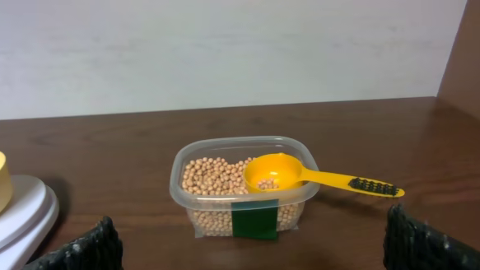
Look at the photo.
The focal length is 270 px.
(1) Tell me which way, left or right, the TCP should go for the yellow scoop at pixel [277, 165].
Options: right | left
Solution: right
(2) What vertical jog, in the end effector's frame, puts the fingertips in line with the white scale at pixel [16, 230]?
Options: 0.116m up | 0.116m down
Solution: 0.116m down
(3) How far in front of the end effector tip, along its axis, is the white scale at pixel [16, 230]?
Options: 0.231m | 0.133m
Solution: 0.133m
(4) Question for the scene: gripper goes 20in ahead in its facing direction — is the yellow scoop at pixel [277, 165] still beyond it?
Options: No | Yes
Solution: No
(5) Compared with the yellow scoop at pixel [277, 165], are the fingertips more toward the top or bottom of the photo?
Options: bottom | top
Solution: bottom
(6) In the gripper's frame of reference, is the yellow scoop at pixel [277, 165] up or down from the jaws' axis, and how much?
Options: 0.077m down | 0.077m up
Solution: 0.077m down
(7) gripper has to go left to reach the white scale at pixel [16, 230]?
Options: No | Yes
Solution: Yes
